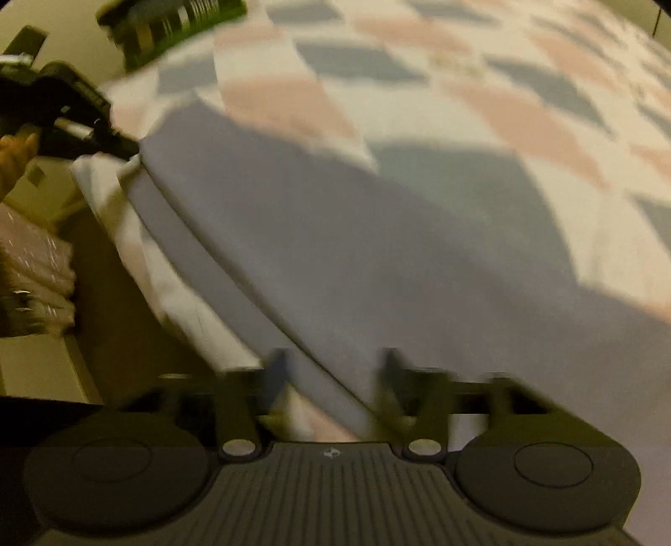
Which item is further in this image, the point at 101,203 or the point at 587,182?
the point at 101,203

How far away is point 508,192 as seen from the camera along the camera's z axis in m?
0.226

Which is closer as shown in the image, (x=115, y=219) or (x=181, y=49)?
(x=115, y=219)

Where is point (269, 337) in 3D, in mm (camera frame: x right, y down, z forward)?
(-43, 34, 202)

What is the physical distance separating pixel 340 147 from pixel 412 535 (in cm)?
28.6

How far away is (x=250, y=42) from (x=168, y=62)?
0.177m

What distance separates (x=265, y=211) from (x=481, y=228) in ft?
0.550

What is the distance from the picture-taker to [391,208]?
0.749 ft

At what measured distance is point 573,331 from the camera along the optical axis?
16.7 centimetres

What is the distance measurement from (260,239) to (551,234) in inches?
9.19

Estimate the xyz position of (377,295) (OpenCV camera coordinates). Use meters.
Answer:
(0.027, 0.006, 0.203)

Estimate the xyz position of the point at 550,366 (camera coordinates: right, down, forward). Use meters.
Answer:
(0.140, 0.053, 0.165)

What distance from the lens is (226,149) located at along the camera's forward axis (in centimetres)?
27.4

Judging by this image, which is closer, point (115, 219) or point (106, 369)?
point (115, 219)

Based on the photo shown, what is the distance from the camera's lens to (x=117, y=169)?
300 mm

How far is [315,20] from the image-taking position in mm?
424

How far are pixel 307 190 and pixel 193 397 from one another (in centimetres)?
19.4

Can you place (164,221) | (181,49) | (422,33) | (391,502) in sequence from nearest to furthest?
(391,502)
(164,221)
(422,33)
(181,49)

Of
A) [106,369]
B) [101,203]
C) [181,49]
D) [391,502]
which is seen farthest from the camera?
[106,369]

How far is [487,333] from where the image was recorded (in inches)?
7.20

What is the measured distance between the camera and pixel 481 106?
27.1 centimetres

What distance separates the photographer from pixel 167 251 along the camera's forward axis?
0.813ft

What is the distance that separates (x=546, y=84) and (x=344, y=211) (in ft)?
1.201
